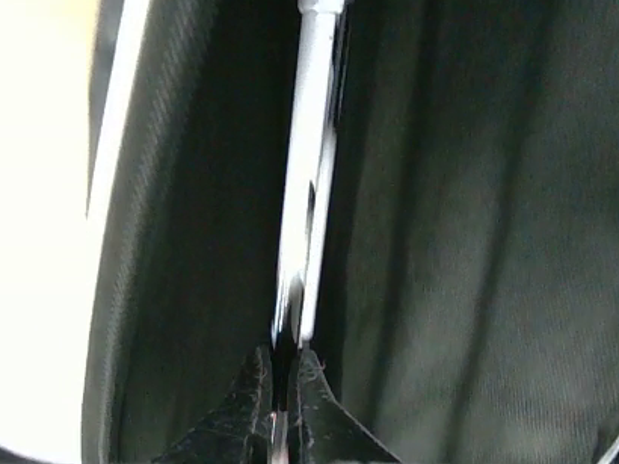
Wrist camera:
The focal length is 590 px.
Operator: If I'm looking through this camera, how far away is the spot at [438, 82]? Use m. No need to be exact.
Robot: 0.17 m
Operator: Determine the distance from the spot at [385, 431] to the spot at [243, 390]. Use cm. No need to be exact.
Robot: 11 cm
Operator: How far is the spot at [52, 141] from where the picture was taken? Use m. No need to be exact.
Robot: 0.27 m
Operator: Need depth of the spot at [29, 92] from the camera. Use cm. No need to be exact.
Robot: 26 cm
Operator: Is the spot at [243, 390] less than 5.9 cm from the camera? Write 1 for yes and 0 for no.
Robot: 0
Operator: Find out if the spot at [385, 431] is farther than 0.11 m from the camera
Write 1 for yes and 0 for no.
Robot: 1
